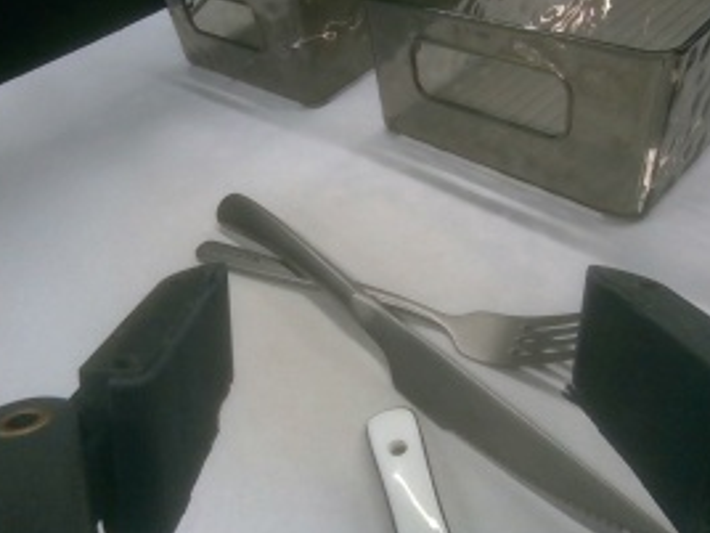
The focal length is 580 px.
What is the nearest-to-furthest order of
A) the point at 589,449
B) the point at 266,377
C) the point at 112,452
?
the point at 112,452 → the point at 589,449 → the point at 266,377

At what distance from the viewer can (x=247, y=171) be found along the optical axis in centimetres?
32.5

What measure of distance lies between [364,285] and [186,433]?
16.9cm

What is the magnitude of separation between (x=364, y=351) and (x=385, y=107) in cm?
15.3

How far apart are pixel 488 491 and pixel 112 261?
21.1 centimetres

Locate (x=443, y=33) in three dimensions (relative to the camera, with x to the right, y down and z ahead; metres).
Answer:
(0.039, -0.102, 0.250)

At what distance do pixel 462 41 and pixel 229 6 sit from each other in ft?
0.573

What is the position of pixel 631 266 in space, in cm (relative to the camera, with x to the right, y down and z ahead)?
(11.0, 0.0, 23.0)

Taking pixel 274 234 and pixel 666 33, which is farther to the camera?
pixel 666 33

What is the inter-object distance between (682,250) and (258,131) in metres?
0.239

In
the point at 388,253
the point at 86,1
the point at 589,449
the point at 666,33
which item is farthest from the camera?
the point at 86,1

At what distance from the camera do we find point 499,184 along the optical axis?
0.913 ft

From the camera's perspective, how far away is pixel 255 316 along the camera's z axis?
24.6 centimetres

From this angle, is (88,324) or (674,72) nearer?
(674,72)

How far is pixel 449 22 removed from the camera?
243 millimetres

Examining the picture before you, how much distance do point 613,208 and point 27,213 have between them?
314 millimetres

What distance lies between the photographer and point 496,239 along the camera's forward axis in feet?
0.831

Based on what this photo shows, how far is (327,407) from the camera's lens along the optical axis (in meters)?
0.209

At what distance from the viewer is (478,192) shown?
0.910 feet

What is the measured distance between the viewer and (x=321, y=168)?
0.314 metres

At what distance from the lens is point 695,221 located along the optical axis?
240 millimetres

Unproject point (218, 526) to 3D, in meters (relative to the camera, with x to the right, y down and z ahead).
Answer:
(-0.044, 0.084, 0.185)

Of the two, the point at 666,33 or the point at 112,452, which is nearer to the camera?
the point at 112,452
